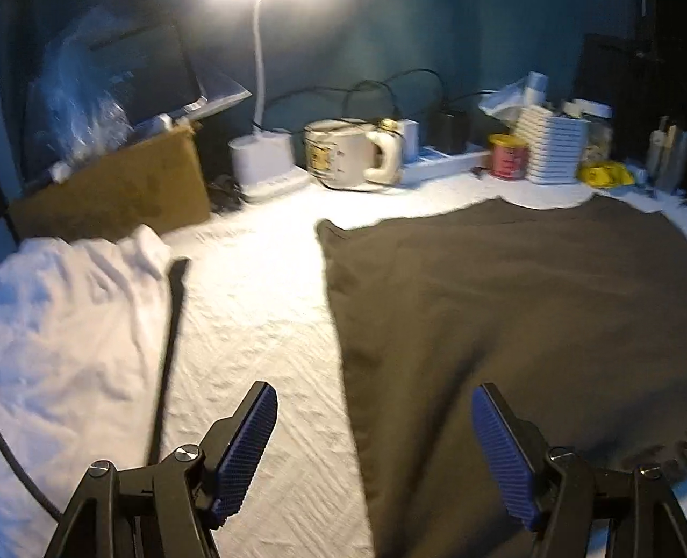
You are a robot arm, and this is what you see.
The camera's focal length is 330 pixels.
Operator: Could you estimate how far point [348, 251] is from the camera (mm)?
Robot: 304 millimeters.
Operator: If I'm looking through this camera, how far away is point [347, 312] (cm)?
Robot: 25.0 centimeters.
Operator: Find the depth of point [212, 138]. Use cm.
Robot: 43.3 centimeters.
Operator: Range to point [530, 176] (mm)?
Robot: 442 millimeters.
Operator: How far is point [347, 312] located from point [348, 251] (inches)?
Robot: 2.9 inches.
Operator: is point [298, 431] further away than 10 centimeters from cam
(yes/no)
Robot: Yes.
